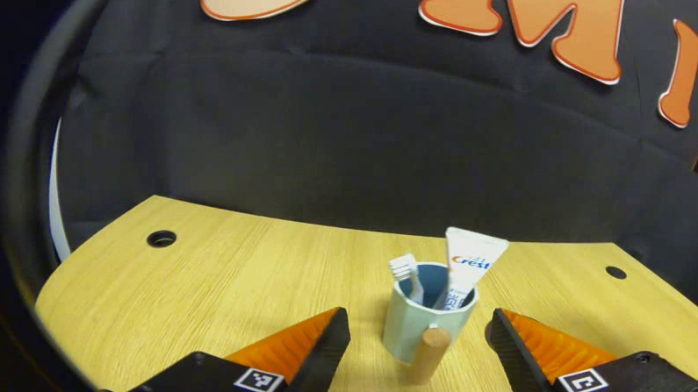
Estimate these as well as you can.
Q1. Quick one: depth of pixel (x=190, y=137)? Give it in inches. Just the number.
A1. 19.6

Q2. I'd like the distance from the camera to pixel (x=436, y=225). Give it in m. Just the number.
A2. 0.534

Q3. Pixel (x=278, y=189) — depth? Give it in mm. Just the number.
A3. 536

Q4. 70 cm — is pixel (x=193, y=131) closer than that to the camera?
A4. yep

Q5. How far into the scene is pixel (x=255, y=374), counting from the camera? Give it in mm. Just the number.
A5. 78

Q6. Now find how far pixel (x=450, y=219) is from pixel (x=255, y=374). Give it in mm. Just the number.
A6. 503

